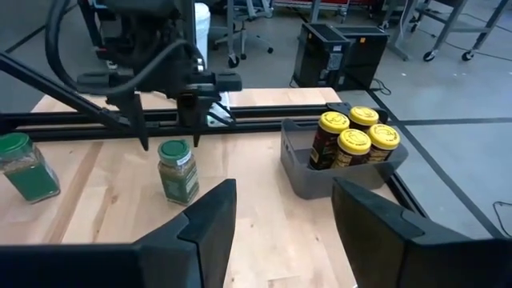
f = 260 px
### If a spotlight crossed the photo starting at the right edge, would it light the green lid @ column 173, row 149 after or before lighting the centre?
after

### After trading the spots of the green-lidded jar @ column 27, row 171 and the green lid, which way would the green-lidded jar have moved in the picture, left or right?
right

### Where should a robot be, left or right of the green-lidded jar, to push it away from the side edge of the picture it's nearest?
left

